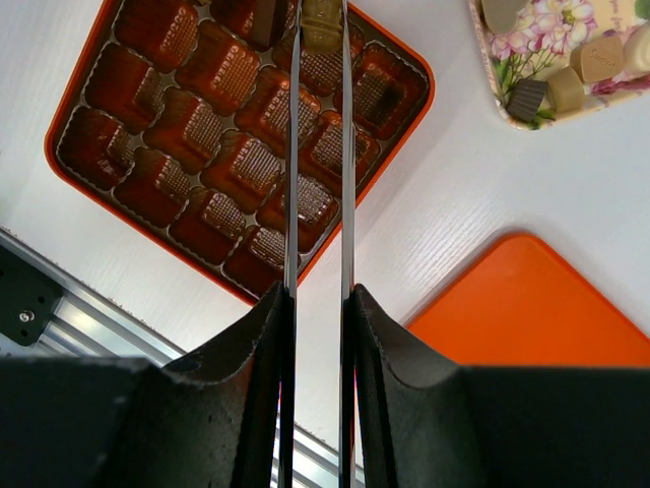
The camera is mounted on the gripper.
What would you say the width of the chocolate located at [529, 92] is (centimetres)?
1.9 centimetres.
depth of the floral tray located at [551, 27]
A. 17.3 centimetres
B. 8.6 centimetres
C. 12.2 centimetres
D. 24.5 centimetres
D. 24.5 centimetres
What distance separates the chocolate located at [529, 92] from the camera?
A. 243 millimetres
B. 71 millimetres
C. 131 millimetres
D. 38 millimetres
A. 243 millimetres
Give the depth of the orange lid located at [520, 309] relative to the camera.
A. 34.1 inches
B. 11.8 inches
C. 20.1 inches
B. 11.8 inches
